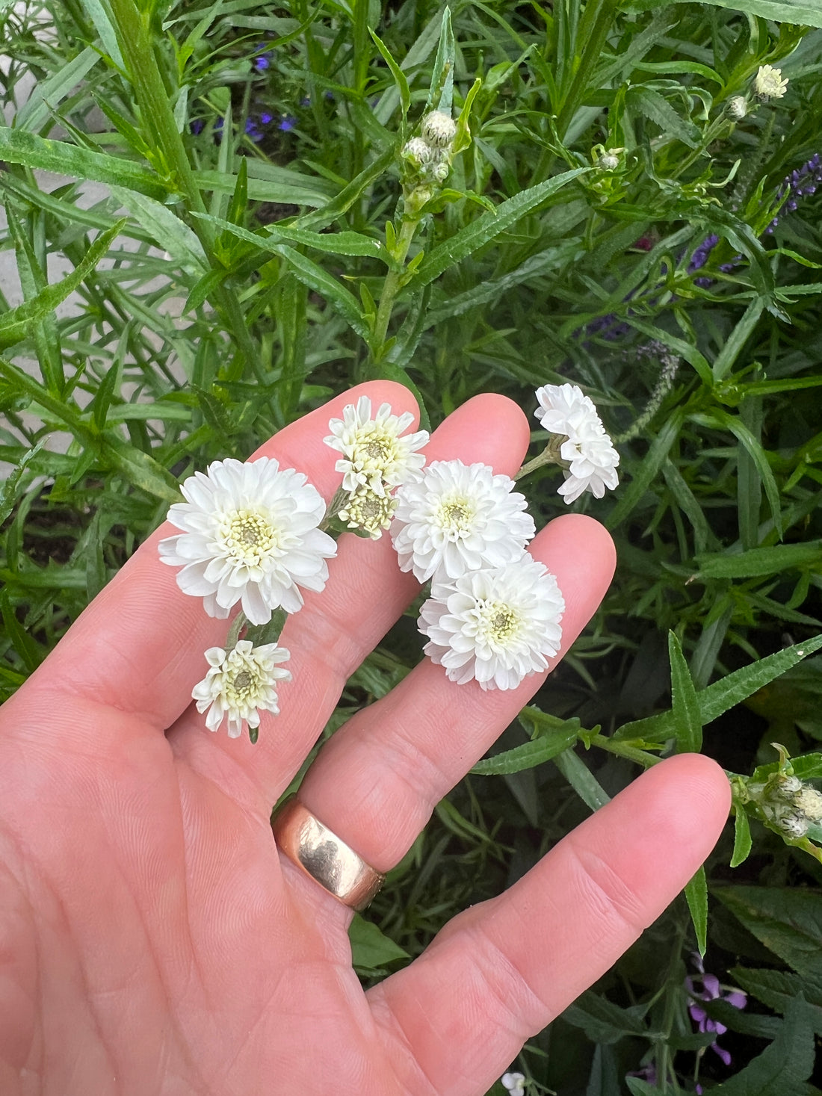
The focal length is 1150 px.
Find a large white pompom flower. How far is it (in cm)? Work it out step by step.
Pixel: (249, 539)
Endpoints: (170, 518), (330, 558)
Size in pixels = sqrt((330 - 170)**2 + (558 - 518)**2) = 165 px
Physical size ~ 2.8 cm
Distance from the camera = focal length * physical size / size in pixels = 1150 * 2.8 / 165 = 19.5 cm
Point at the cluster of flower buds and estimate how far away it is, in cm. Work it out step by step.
Pixel: (429, 539)
Endpoints: (178, 586), (613, 483)
Size in pixels = sqrt((613 - 178)**2 + (586 - 483)**2) = 447 px
Physical size ~ 8.1 cm
Distance from the camera = focal length * physical size / size in pixels = 1150 * 8.1 / 447 = 20.8 cm
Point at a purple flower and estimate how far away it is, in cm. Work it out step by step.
Pixel: (711, 995)
Endpoints: (697, 955), (727, 1064)
Size in pixels = sqrt((727 - 697)**2 + (1064 - 955)**2) = 113 px
Physical size ~ 2.8 cm
Distance from the camera = focal length * physical size / size in pixels = 1150 * 2.8 / 113 = 28.5 cm
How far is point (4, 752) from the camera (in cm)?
20.6
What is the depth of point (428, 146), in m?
0.192
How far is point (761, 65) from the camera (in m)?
0.223
